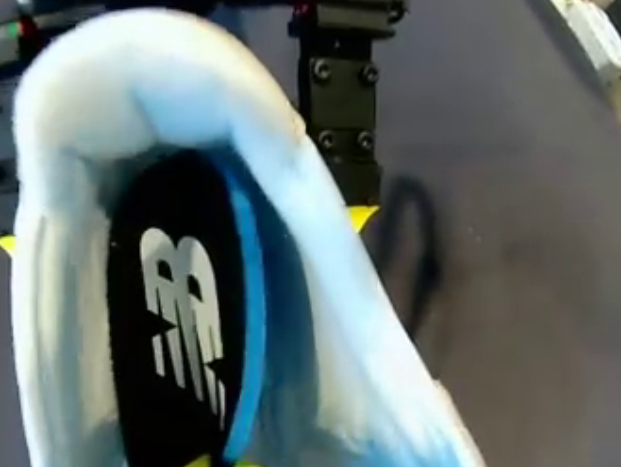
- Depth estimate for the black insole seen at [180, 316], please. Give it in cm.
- ~9.8 cm
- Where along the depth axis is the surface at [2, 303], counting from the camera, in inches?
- ~5.3 in
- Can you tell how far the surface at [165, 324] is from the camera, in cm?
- ~9.6 cm
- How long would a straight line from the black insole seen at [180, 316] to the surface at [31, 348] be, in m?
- ~0.040 m
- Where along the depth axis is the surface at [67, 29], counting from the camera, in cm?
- ~8.7 cm
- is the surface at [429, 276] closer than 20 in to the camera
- yes
